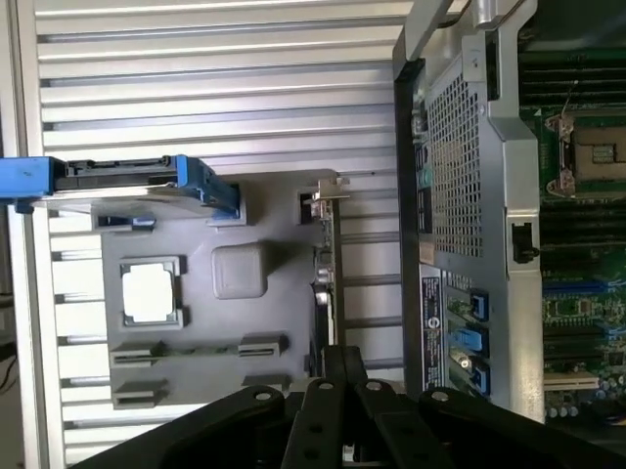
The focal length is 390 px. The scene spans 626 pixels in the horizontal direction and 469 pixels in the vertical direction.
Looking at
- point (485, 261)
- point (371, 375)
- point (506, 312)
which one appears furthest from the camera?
point (371, 375)

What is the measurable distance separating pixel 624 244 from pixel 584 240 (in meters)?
0.036

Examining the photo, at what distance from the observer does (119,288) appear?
0.347m

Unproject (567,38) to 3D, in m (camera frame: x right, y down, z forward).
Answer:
(0.214, -0.168, 0.318)

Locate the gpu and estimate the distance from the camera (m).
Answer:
(325, 266), 0.283 m

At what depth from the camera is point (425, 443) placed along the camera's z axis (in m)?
0.076

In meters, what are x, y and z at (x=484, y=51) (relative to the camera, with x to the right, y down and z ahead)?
(0.090, -0.098, 0.198)

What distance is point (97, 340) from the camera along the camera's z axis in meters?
0.357

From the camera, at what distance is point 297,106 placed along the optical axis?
13.94 inches

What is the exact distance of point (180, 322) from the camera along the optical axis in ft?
1.109

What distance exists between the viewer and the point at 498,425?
88 mm

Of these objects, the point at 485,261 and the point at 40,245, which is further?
the point at 40,245

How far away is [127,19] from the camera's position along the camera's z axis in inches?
14.00

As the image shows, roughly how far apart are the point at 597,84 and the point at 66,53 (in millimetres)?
482

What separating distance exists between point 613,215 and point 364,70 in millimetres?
255

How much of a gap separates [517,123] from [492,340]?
113 mm

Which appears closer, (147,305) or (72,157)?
(147,305)

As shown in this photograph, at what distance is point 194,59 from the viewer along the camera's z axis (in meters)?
0.355
